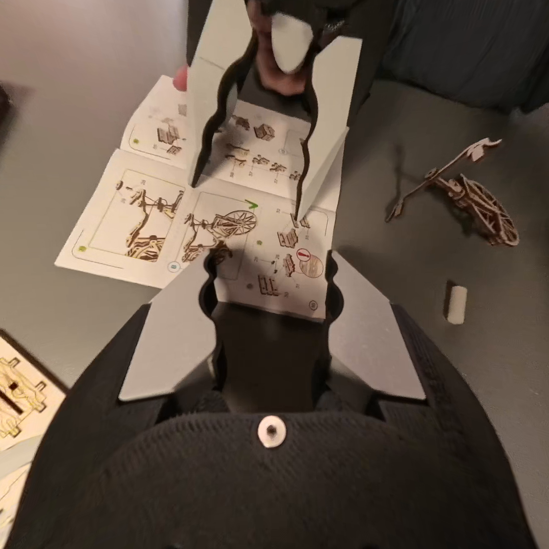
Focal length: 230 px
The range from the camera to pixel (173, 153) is 6.7 inches.
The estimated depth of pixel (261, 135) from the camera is 7.6 inches.
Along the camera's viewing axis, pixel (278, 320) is 5.8 inches out.
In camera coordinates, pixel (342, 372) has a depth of 2.7 inches.
